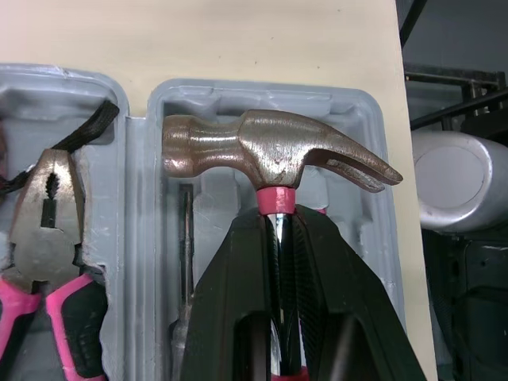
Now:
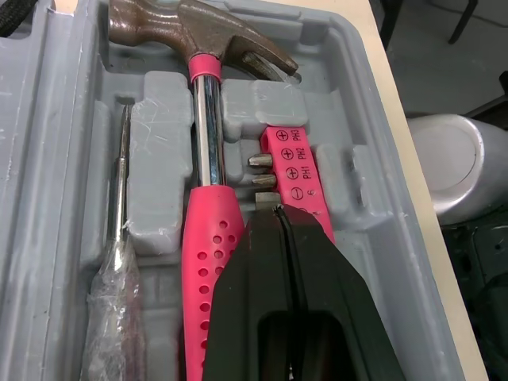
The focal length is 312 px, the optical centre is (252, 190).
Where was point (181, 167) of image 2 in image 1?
hidden
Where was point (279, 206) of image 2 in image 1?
hidden
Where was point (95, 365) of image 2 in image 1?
out of view
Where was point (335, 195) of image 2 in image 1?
hidden
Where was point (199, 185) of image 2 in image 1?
hidden
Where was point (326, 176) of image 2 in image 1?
hidden
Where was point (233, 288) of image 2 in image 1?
on the gripper
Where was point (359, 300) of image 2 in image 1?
on the gripper
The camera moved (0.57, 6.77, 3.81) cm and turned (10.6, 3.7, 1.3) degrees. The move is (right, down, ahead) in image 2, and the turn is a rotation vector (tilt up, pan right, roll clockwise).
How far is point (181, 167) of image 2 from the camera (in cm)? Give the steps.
Same point in image 1: hidden, so can't triangulate
Depth by eye ≈ 10.0 cm
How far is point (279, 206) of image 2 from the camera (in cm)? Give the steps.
Same point in image 1: hidden, so can't triangulate
Depth by eye ≈ 9.7 cm
